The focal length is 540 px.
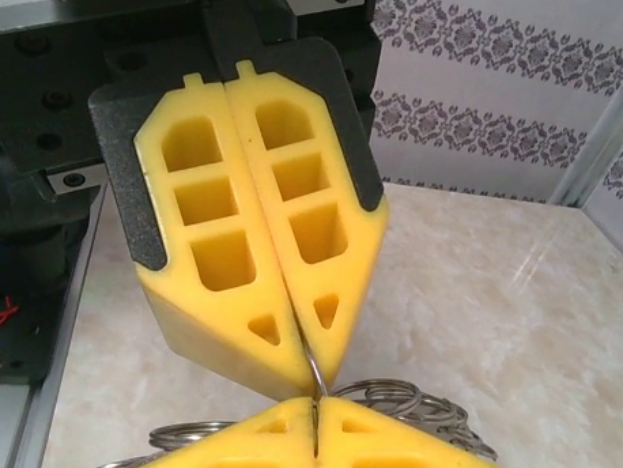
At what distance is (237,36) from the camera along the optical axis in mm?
114

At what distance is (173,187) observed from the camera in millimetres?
102

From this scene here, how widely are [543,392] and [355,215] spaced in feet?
1.555

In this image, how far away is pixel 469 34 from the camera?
2.336 ft

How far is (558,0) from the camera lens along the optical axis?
70.2 centimetres

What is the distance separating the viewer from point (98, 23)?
111 mm

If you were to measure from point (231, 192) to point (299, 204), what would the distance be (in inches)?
0.53

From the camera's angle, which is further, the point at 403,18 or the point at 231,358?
the point at 403,18

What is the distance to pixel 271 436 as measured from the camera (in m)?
0.077

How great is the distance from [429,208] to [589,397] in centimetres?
30.7

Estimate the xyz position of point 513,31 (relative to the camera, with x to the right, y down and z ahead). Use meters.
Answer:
(0.276, -0.276, 0.720)

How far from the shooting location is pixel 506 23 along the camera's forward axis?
711 mm

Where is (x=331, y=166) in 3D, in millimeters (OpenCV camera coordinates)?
(4, -14, 109)

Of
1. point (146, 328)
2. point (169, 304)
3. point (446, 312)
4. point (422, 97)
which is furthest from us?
point (422, 97)

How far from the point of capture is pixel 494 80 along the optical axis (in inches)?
30.05

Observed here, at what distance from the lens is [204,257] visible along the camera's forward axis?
0.340 ft

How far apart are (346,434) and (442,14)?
2.320 feet

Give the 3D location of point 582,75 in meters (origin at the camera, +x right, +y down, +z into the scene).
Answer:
(0.402, -0.235, 0.781)

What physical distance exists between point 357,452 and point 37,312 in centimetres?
41.0

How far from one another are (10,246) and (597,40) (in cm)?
77.7

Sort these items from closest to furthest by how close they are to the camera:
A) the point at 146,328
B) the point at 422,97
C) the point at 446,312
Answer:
1. the point at 146,328
2. the point at 446,312
3. the point at 422,97

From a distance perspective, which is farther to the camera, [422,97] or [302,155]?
[422,97]
